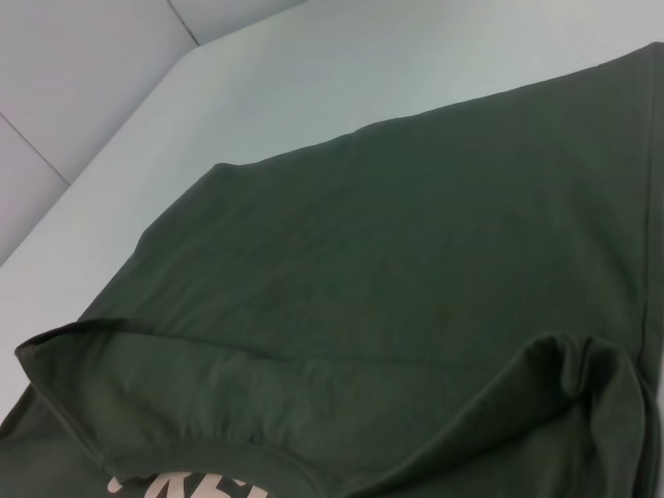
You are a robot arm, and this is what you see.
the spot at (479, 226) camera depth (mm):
407
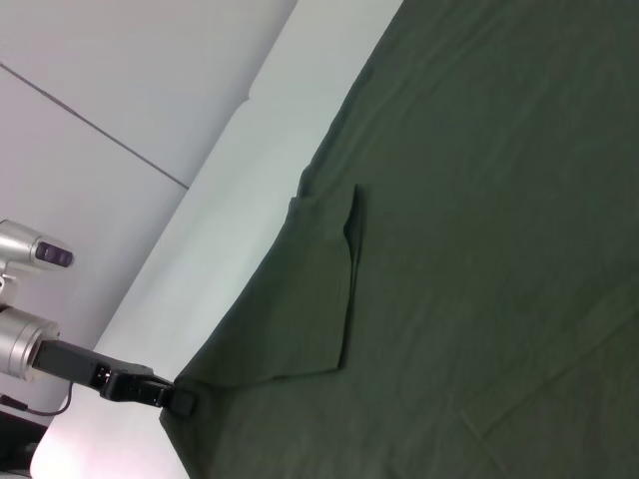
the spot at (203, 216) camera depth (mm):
785
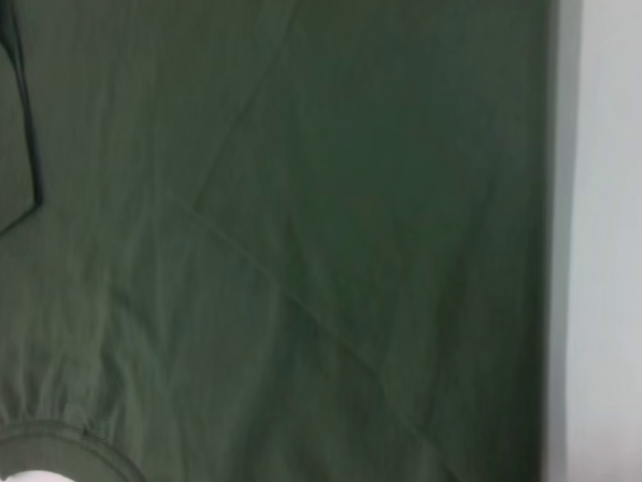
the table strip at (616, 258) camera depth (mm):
185
